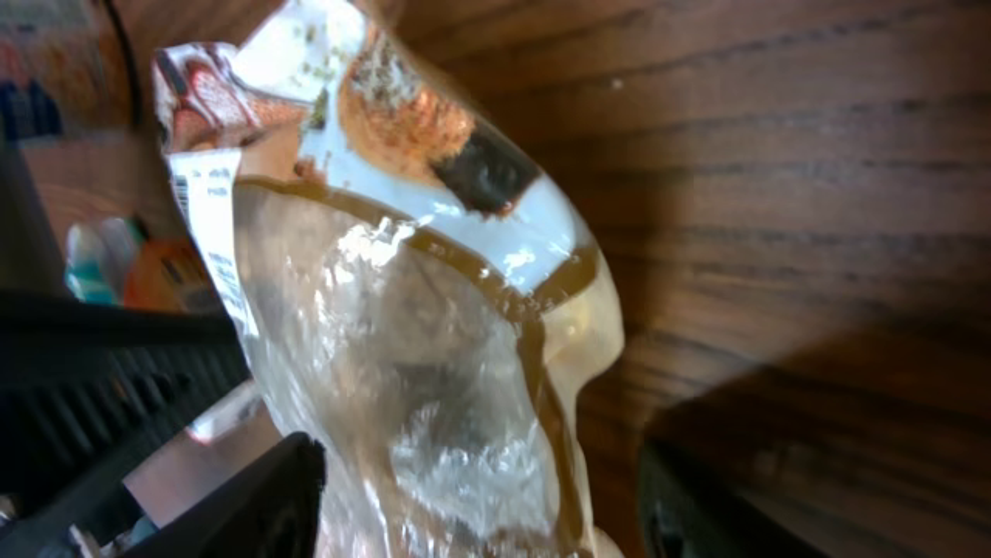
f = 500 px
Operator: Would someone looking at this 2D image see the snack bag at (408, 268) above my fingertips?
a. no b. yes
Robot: b
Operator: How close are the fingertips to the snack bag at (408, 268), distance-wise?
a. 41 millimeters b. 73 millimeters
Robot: a
